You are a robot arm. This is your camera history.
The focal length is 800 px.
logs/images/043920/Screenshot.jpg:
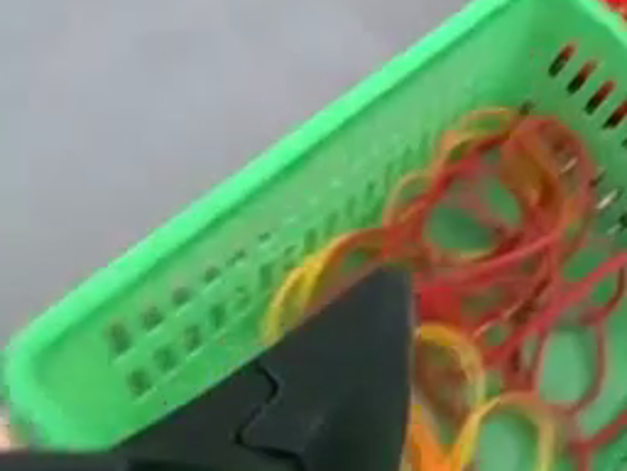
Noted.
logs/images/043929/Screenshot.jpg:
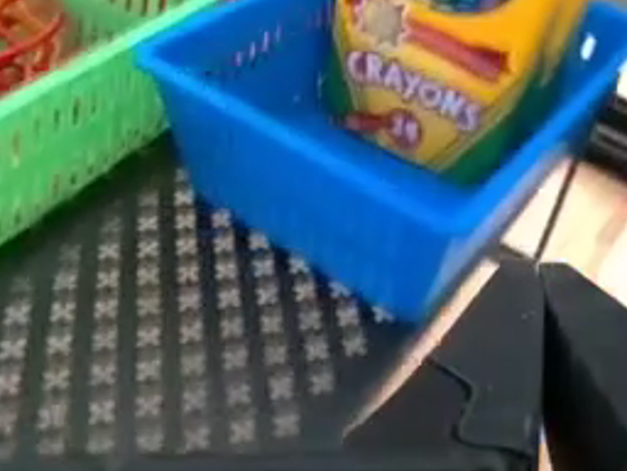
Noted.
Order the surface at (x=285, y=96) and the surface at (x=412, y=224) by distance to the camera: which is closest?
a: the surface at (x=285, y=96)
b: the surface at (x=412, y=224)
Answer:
b
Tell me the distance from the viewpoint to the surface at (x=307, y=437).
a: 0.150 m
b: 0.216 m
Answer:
b
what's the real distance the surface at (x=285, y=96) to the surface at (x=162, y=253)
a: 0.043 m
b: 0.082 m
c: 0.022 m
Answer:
b
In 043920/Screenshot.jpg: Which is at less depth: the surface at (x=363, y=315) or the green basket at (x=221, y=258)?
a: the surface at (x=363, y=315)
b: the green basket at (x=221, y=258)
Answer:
a
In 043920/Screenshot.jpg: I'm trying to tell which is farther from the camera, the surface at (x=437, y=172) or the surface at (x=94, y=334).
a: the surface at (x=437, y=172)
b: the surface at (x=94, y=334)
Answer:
a
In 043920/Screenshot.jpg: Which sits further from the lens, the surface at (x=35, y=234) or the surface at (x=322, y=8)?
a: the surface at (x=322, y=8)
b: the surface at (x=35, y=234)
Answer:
a
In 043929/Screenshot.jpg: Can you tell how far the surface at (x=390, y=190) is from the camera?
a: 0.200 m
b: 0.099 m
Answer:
a
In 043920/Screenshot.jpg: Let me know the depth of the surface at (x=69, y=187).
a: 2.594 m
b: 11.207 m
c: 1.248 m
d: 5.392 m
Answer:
c
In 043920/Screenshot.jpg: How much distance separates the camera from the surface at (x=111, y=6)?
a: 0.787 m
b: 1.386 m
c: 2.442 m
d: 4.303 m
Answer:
b
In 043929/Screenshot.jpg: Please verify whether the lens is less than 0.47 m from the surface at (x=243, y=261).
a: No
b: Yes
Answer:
b
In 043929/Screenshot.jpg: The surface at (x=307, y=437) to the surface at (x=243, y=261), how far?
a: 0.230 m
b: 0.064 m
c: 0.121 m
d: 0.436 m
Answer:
b
